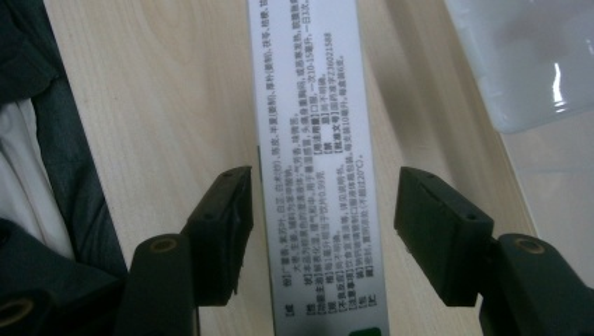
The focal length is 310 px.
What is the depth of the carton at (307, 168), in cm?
7.4
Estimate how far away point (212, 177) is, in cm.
16.4
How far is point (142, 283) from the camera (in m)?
0.056
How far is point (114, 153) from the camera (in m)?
0.163
